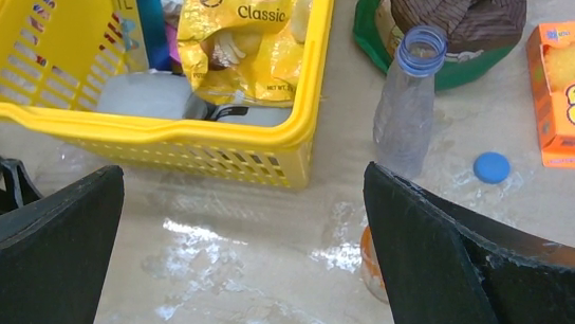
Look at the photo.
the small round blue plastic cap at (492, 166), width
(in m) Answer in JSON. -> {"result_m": 0.03}
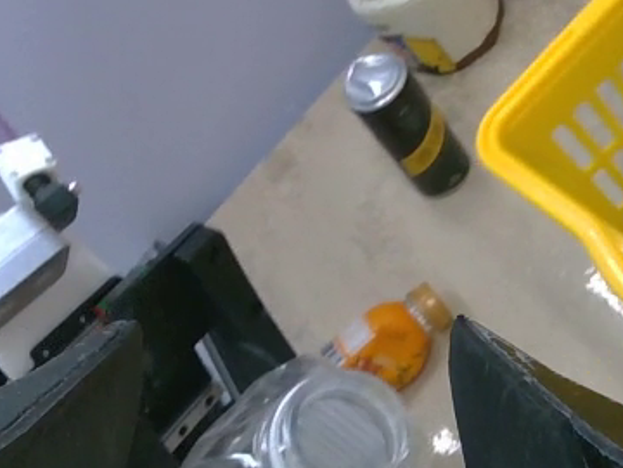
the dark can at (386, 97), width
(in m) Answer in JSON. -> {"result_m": 0.05}
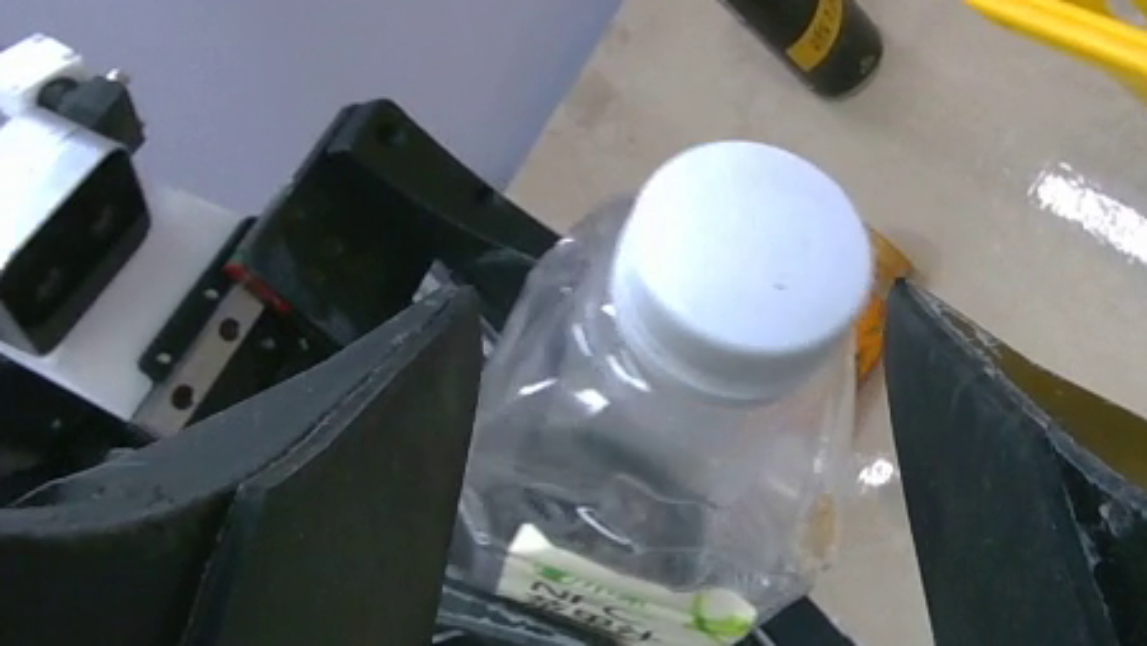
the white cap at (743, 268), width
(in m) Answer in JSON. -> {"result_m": 0.04}
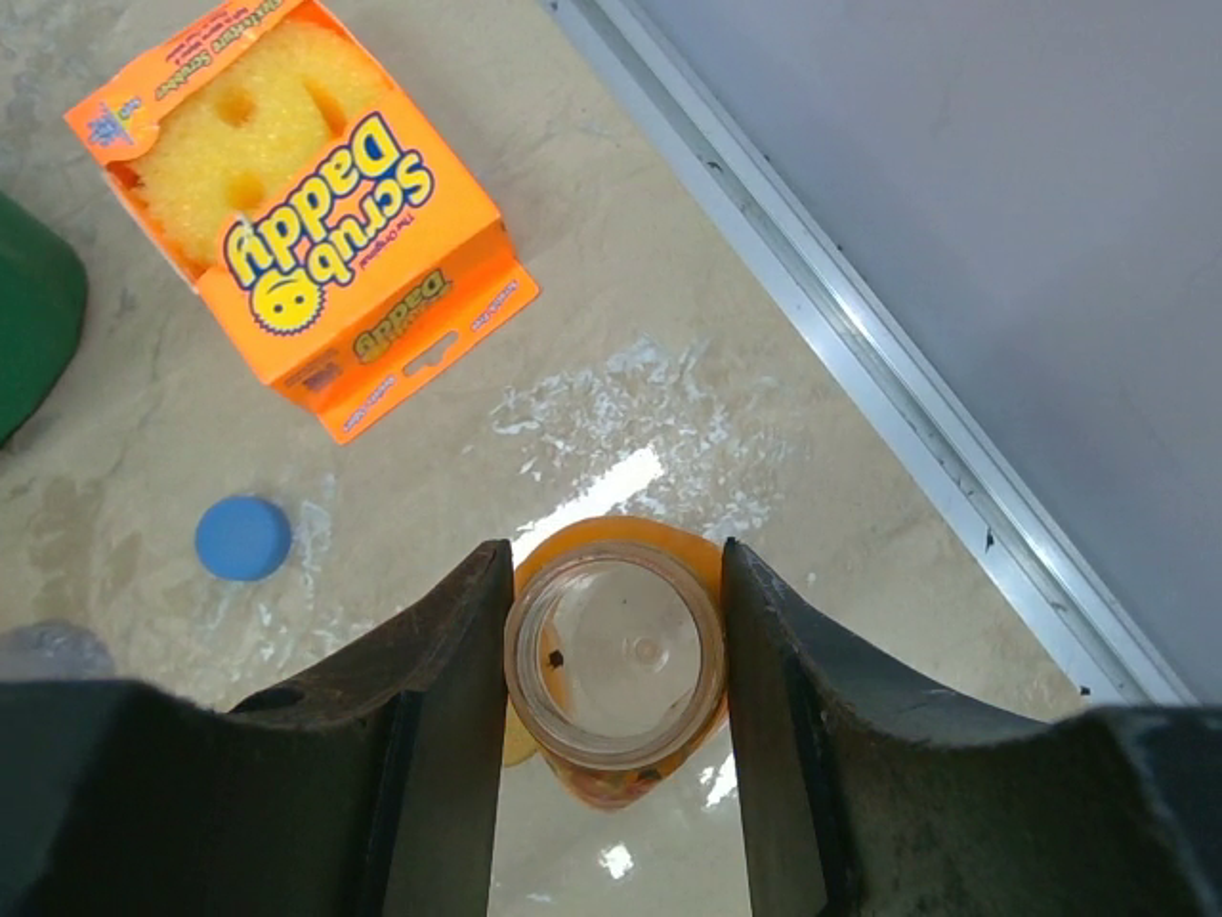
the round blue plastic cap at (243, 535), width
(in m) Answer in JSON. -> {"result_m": 0.03}
